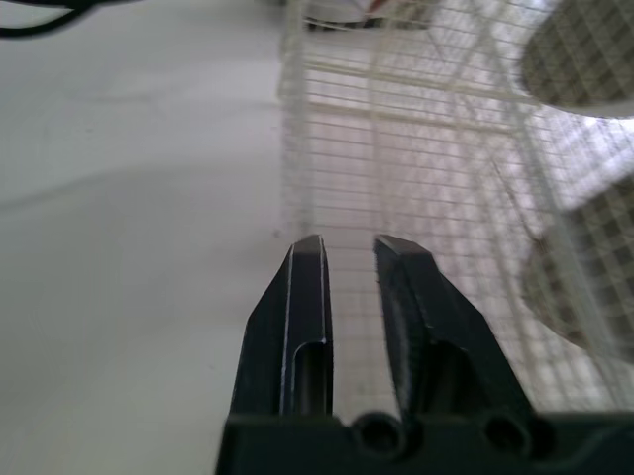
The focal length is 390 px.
Query: Which is the more distant of the surface at [352, 116] and the surface at [247, 434]? Tell me briefly.
Result: The surface at [352, 116], it's more distant.
Query: need distance the surface at [87, 95] to the surface at [463, 298]
[centimeters] A rough figure will do. Tell me briefly.
Result: Somewhere around 27 cm.
Query: Which is more close to camera, the surface at [553, 420] or the surface at [27, 208]? Tell me briefly.
Result: Closer: the surface at [553, 420]
Query: Where along the depth axis is the surface at [463, 298], counting from the camera? [centimeters] A rough figure will do. Tell me briefly.
Result: About 7 cm from the camera.
